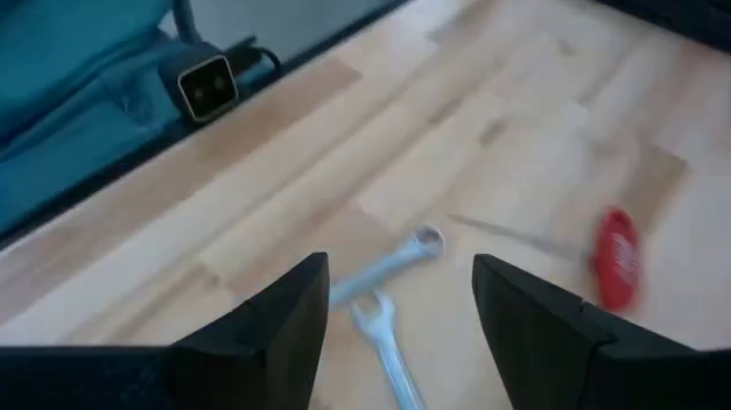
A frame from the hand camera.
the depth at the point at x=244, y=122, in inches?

About 12.5 in.

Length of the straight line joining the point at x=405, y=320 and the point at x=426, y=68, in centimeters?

About 24.5 cm.

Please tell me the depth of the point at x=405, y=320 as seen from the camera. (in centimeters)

About 22.8 cm.

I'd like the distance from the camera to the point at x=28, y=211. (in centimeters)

About 26.2 cm.

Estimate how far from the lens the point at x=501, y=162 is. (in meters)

About 0.299 m.

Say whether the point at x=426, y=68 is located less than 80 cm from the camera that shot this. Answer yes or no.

Yes.

